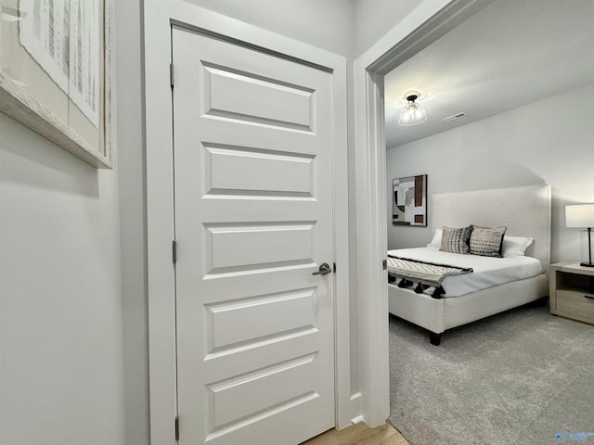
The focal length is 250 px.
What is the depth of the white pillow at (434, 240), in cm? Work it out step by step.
Opposite edges: (436, 228), (433, 247)
Physical span ≈ 33.4 cm
Span in the image = sqrt((436 - 433)^2 + (247 - 228)^2) = 19 px
Depth = focal length * physical span / span in the image = 250 * 33.4 / 19 = 439.5 cm
